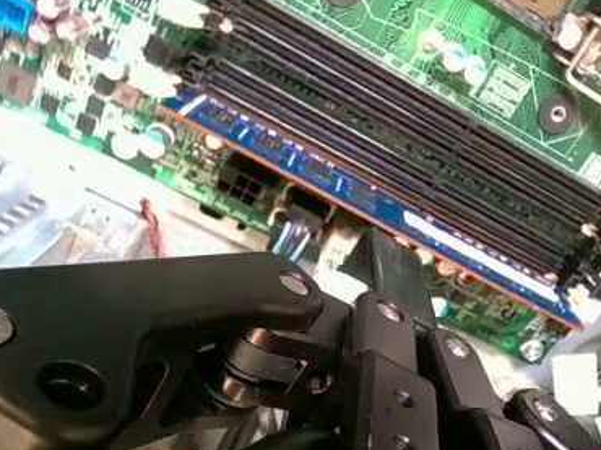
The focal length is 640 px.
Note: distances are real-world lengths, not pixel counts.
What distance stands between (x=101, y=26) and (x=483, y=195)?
0.13 m

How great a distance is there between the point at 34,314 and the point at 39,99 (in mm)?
150

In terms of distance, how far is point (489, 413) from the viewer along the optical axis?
0.10 m

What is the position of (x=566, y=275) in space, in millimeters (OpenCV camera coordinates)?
(87, 16, 204)

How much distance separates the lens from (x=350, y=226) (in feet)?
0.65

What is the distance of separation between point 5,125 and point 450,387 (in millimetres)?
181

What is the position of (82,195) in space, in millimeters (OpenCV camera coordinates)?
(-74, -9, 228)

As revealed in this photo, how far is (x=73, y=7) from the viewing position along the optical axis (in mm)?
198

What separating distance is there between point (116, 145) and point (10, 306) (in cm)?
14.3

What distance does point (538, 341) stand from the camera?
0.23 meters

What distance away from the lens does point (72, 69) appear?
0.20 meters

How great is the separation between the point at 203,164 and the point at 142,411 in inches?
5.10

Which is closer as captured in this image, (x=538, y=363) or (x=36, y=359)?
(x=36, y=359)

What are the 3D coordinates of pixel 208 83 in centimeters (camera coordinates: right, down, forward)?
(-2.6, -4.1, 19.4)

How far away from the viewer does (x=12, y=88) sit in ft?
0.68

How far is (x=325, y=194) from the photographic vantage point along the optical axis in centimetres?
17.7

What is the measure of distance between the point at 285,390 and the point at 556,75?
5.39 inches

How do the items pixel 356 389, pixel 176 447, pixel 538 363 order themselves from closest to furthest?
pixel 356 389
pixel 538 363
pixel 176 447

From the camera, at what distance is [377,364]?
97mm

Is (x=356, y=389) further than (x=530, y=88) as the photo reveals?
No

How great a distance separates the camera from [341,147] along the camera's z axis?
0.20 meters

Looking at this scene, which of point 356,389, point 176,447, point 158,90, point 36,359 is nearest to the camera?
point 36,359

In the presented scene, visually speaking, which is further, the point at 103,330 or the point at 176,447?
the point at 176,447
